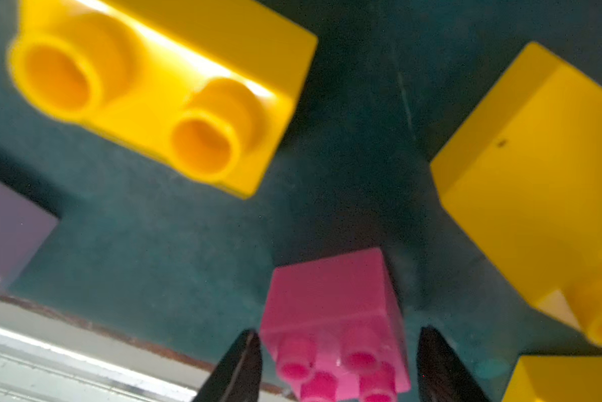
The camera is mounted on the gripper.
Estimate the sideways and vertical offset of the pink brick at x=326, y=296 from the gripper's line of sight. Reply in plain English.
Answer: The horizontal and vertical correction to target the pink brick at x=326, y=296 is 0 cm left and 2 cm up.
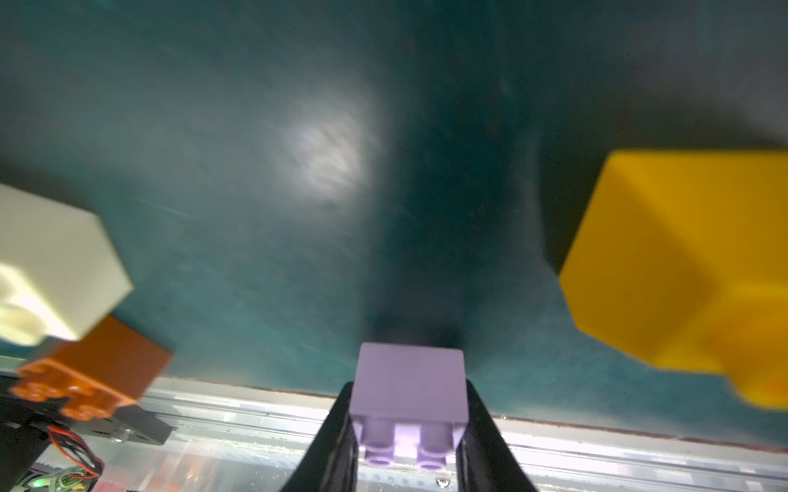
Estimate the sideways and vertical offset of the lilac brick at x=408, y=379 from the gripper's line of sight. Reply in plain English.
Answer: The horizontal and vertical correction to target the lilac brick at x=408, y=379 is 0 cm right and 2 cm up.
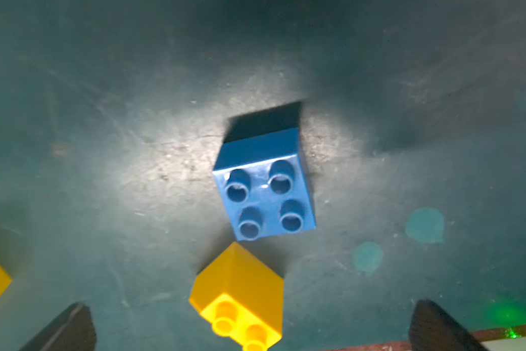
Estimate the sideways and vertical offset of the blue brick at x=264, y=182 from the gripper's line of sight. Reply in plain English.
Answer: The horizontal and vertical correction to target the blue brick at x=264, y=182 is 1 cm right and 2 cm up.
